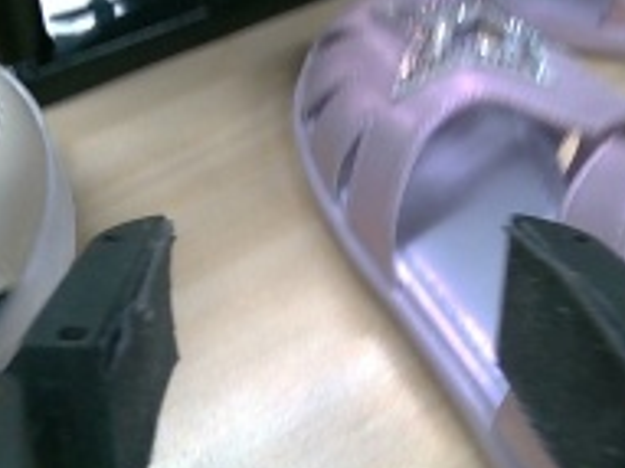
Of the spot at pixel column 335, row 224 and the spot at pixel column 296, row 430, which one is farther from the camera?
the spot at pixel column 335, row 224
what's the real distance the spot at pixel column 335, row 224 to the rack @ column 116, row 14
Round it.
4 inches
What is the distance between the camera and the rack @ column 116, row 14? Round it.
8 inches
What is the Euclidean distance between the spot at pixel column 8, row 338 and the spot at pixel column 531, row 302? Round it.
4 inches
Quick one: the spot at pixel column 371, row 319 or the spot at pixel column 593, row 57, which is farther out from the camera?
the spot at pixel column 593, row 57
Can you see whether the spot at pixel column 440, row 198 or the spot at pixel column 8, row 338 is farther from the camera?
the spot at pixel column 440, row 198
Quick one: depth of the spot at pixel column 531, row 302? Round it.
4 inches
